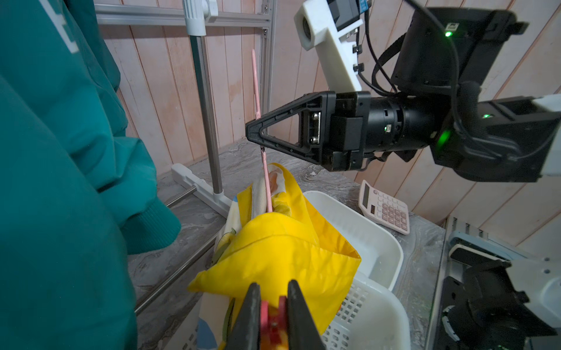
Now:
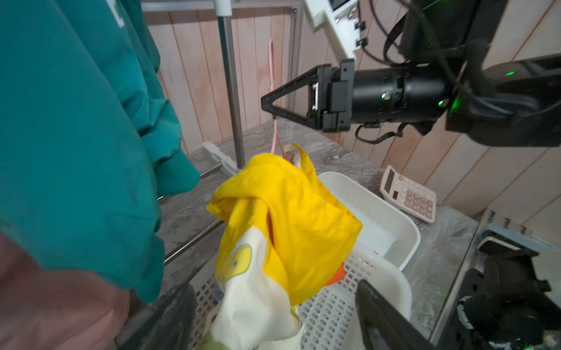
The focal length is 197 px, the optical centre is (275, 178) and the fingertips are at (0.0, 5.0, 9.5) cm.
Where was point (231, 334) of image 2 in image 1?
out of view
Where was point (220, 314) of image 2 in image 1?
out of view
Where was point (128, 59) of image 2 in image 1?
[84, 95]
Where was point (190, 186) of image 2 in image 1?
[169, 240]
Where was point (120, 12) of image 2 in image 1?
[71, 34]
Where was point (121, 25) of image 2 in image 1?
[74, 51]
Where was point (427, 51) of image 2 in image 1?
[422, 85]
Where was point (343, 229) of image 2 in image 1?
[347, 274]
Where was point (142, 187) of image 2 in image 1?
[108, 273]
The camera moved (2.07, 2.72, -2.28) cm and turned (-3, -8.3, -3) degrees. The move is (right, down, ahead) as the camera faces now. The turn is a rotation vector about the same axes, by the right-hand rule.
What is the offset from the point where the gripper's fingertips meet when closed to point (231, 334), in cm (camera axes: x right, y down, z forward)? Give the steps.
Same point in image 1: out of view, so can't triangulate
Depth: about 9.9 cm
Right of the camera: about -2.2 cm
Down from the camera: about 7.3 cm
Offset = (right, down, depth) - fingertips = (-2.2, 7.3, 9.9) - (0.0, 5.0, 9.5) = (-2.2, 2.3, 0.4) cm
Would closing now pinch that exact spot? no
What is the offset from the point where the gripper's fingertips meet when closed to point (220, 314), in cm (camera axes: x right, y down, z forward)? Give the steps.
Same point in image 1: out of view, so can't triangulate
Depth: about 10.2 cm
Right of the camera: about -2.9 cm
Down from the camera: about 6.6 cm
Offset = (right, down, depth) - fingertips = (-2.9, 6.6, 10.2) - (0.0, 5.0, 9.5) = (-2.9, 1.6, 0.7) cm
Would closing now pinch that exact spot? maybe
